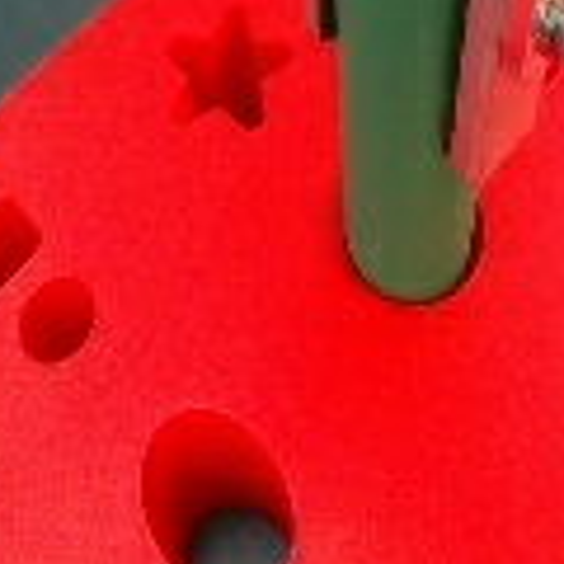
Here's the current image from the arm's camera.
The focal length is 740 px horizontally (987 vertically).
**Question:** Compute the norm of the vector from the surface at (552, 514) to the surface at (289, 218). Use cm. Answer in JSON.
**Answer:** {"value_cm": 8}

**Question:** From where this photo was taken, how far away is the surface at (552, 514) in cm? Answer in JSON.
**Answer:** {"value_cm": 15}

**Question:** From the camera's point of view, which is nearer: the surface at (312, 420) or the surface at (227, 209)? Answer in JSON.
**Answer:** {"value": "surface at (312, 420)"}

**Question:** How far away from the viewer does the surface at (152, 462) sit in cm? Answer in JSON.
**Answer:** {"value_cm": 17}

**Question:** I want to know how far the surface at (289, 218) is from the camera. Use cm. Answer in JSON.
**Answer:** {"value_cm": 19}

